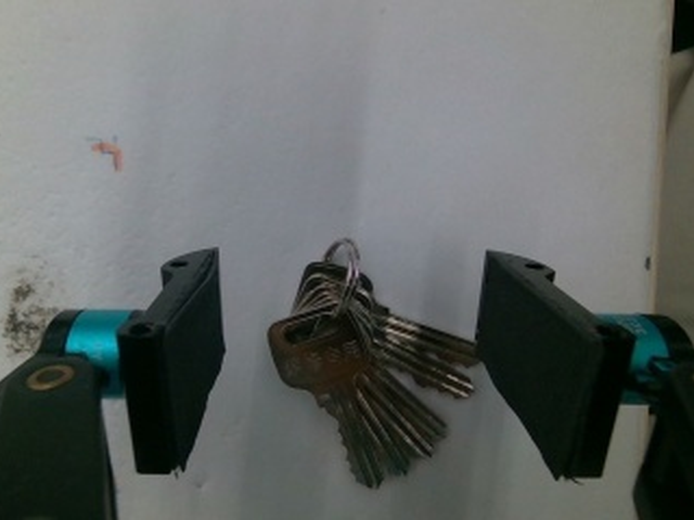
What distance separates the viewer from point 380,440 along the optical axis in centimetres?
12.7

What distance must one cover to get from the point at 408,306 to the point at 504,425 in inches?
1.59

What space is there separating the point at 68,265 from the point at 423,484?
0.118 meters

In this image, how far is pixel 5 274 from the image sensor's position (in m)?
0.131

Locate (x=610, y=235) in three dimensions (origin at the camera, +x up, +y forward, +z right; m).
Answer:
(0.006, 0.127, 0.067)

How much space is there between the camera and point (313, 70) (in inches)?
5.00

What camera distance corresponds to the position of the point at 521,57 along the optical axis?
12.6cm

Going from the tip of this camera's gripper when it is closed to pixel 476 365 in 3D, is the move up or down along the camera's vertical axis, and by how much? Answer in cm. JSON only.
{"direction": "down", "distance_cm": 2.0}

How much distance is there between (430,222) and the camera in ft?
0.418

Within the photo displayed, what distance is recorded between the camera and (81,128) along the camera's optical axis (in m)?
0.129

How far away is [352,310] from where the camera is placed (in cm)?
11.9

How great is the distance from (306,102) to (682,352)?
9.8 centimetres

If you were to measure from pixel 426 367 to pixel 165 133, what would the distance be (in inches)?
3.78

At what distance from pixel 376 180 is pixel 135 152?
2.69 inches

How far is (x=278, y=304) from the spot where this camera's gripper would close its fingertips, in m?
0.025

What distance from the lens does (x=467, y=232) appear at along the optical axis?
0.127 m

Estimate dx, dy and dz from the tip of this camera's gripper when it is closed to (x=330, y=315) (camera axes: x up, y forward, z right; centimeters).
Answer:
(-0.6, 0.5, -0.4)

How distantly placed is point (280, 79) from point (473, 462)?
0.116m

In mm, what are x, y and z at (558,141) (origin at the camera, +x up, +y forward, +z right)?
(31, 126, 54)

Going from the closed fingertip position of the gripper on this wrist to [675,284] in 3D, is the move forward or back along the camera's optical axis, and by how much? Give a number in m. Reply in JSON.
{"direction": "forward", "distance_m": 0.125}

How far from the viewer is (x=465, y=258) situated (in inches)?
5.02

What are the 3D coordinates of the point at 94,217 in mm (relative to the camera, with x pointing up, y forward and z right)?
(12, 130, -73)
